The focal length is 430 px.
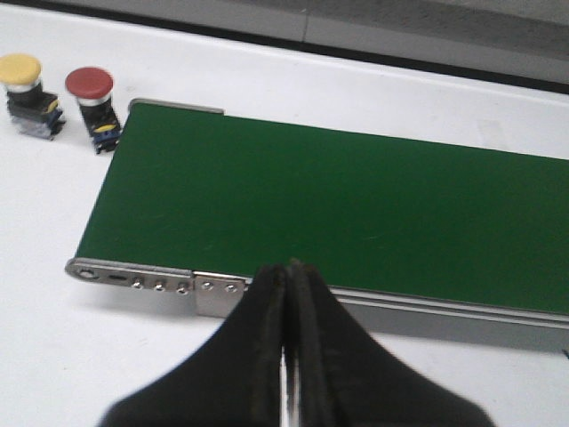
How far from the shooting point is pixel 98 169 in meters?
0.407

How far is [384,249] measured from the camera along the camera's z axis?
313 millimetres

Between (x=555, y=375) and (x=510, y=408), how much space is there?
0.052 m

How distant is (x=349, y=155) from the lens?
365 millimetres

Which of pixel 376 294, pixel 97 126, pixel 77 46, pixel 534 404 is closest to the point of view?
pixel 376 294

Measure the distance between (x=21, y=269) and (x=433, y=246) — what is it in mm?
313

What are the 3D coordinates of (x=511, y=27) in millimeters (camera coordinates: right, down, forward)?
(255, -187, 495)

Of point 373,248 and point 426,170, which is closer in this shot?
point 373,248

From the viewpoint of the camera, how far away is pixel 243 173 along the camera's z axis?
0.340 metres

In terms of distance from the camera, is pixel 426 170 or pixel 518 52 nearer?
pixel 426 170

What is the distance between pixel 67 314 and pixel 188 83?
27.4cm

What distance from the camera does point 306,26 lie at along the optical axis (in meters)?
0.527

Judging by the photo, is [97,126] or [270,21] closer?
[97,126]

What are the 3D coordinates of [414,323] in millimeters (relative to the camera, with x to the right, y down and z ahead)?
(105, 105, 357)

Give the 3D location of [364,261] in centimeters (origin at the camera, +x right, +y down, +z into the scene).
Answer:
(5.5, 4.8, 30.5)

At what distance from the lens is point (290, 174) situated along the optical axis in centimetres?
34.4

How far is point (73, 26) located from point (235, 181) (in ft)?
1.120

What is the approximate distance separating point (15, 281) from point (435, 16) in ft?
1.593

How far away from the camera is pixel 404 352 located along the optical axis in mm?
341

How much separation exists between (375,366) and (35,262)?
34.6 cm

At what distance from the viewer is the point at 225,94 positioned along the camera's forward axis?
1.591 ft

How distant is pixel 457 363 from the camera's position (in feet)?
1.121

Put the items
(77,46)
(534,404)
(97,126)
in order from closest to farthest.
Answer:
(534,404), (97,126), (77,46)
